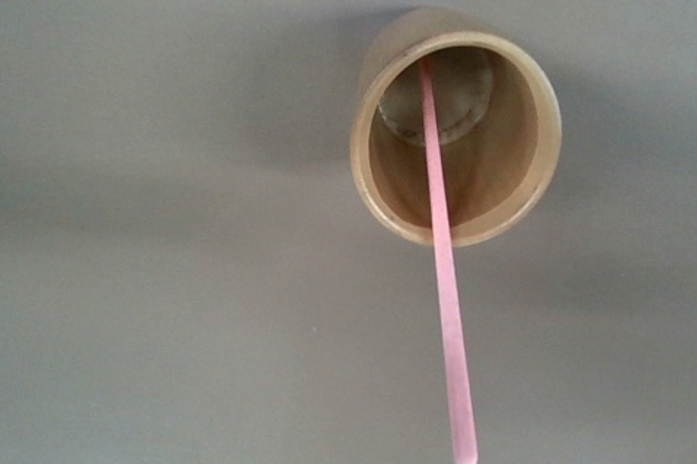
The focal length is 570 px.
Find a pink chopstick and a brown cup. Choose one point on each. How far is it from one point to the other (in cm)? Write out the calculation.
Pink chopstick: pixel (451, 325), depth: about 20.7 cm
Brown cup: pixel (494, 95), depth: about 31.1 cm
Gap across the image: about 12.5 cm
Depth gap = 31.1 - 20.7 = 10.4 cm
Total distance = sqrt(gap across the image^2 + depth gap^2) = sqrt(12.5^2 + 10.4^2) = 16.3 cm
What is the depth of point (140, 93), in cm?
31.8
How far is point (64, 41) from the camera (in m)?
0.302
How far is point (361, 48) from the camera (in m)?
0.312
